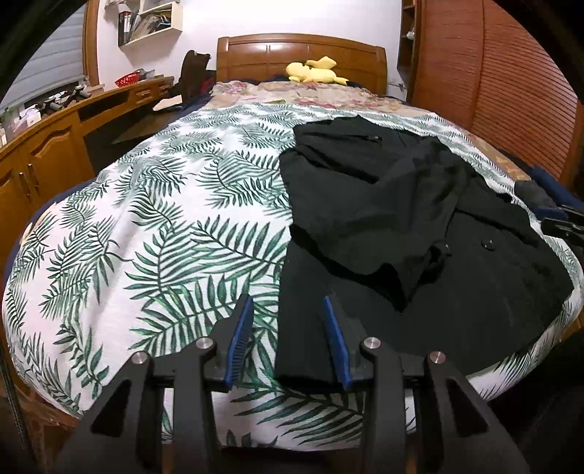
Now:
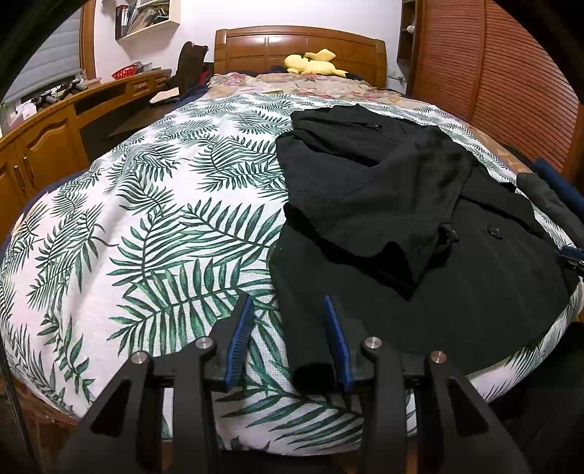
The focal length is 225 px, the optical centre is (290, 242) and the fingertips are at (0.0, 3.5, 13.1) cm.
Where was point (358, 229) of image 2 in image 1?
[357, 249]
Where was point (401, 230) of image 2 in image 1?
[396, 251]
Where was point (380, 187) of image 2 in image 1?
[378, 205]
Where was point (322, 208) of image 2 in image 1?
[324, 228]
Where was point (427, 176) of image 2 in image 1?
[424, 192]
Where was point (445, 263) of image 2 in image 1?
[438, 278]
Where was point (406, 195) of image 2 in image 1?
[403, 212]
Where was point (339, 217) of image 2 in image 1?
[340, 237]
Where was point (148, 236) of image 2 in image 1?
[161, 252]
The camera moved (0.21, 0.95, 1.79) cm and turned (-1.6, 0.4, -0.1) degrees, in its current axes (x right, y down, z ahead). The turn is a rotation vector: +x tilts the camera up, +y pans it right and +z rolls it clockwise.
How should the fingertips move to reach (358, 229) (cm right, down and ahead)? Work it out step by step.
In image 1: (357, 249)
Lens distortion: small
With the camera's turn undone = (357, 249) rotated by (1.6, -0.4, 0.1) degrees = (355, 243)
Disparity in y = 243 - 229 = 14 px
Pixels from centre = 243 - 242 = 1 px
Depth = (focal length · move down - pixels from centre · move ahead) / disparity = (225 · 0.95 - 1 · 1.79) / 14 = (213.75 - 1.79) / 14 = 211.96 / 14 = 15.1 cm
Right of the camera = (x - centre x) · depth / focal length = (358 - 290) · 15.1 / 225 = 4.6 cm
Down from the camera = (y - centre y) · depth / focal length = (229 - 242) · 15.1 / 225 = -0.9 cm
From the fingertips = (right, down, depth) - fingertips = (4.6, -0.9, 15.1) - (0.0, 3.5, 13.1) = (4.6, -4.4, 2.0) cm
Is that point where the fingertips would close? no
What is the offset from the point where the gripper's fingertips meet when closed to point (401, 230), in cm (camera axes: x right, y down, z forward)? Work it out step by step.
In image 1: (396, 251)
Lens distortion: too large to triangulate
Depth by eye ≈ 15.1 cm
Right of the camera ≈ 8.2 cm
Down from the camera ≈ -0.9 cm
From the fingertips = (right, down, depth) - fingertips = (8.2, -0.9, 15.1) - (0.0, 3.5, 13.1) = (8.2, -4.4, 2.0) cm
Is that point where the fingertips would close? no
